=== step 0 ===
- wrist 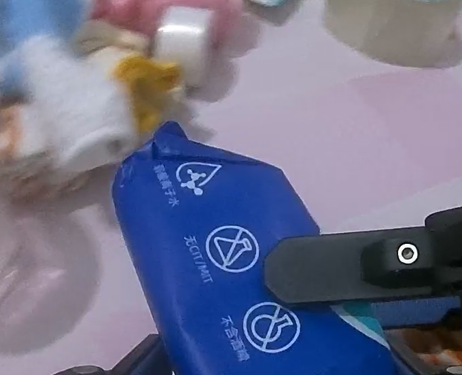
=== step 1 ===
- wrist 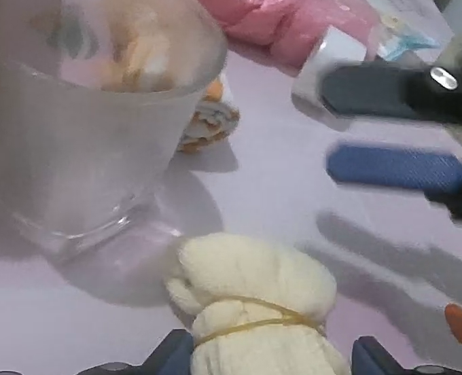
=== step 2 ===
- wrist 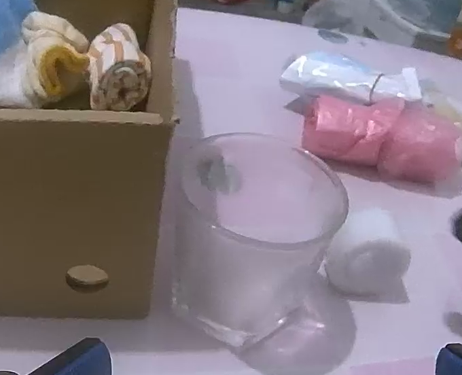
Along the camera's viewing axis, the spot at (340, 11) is 176 cm out.
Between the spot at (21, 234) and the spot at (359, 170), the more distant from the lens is the spot at (359, 170).
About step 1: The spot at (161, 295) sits 18 cm from the camera.
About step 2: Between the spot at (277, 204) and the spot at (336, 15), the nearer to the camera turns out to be the spot at (277, 204).
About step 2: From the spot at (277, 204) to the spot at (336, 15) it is 167 cm.
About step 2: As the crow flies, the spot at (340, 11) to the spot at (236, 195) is 169 cm.
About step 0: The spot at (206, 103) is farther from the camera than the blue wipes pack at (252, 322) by 18 cm.
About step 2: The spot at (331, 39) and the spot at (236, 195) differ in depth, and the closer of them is the spot at (236, 195).
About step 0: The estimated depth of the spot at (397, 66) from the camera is 34 cm.
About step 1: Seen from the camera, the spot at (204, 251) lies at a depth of 16 cm.
